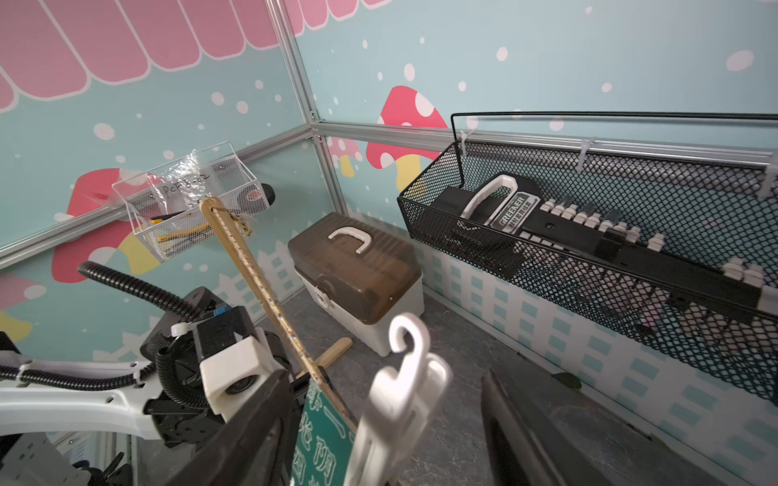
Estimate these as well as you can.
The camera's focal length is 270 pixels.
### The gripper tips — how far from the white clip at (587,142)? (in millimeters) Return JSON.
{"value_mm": 367}

